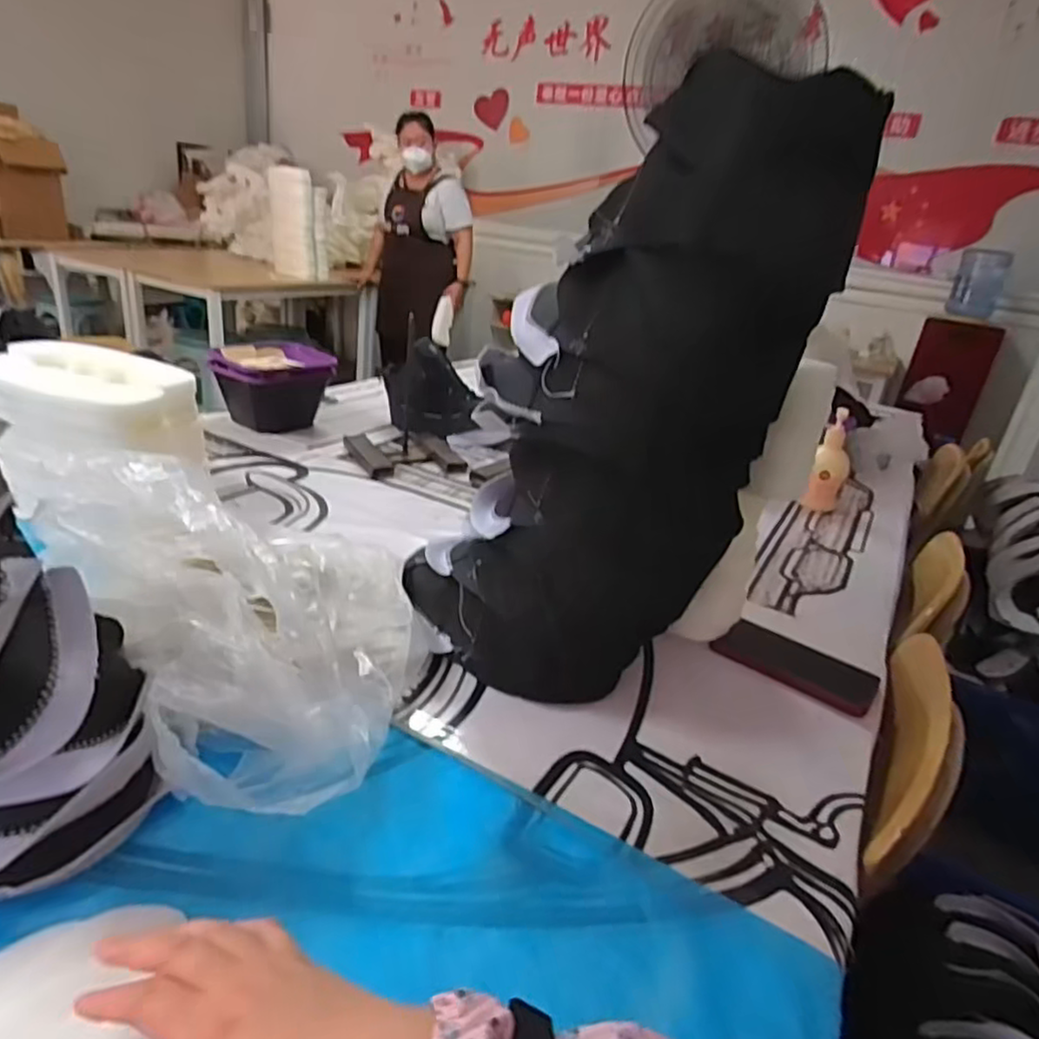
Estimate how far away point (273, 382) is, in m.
1.219
